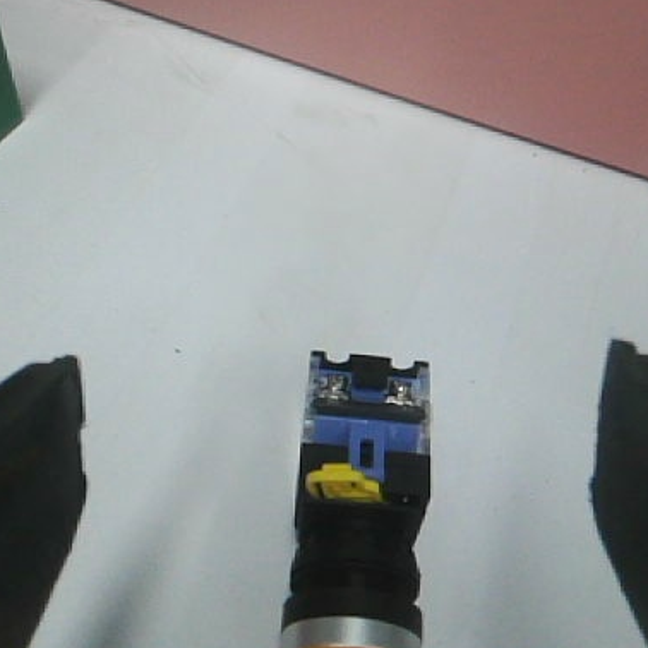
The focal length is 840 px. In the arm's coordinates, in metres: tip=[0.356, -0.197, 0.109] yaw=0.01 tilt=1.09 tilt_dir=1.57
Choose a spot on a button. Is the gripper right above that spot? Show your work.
Button: at (359, 515)
Going straight down, the gripper lands at: (318, 621)
Offset right in the image ≈ 0.008 m
Offset up in the image ≈ 0.022 m
Image right, in the arm's axes = (cos(yaw), sin(yaw)) = (cos(0.01), sin(0.01)) = (1.000, 0.010)
Image up, in the arm's axes = (-sin(yaw), cos(yaw)) = (-0.010, 1.000)
Move = offset right × image right + offset up × image up = 0.008 × (1.000, 0.010) + 0.022 × (-0.010, 1.000) = (0.008, 0.022) m
Target = tip + move = (0.356, -0.197) + (0.008, 0.022) = (0.364, -0.175) m
Distance to move = √(0.008² + 0.022²) = 0.023 m
Lined up (within 0.02 m)? 0.023 ≥ 0.02, so no
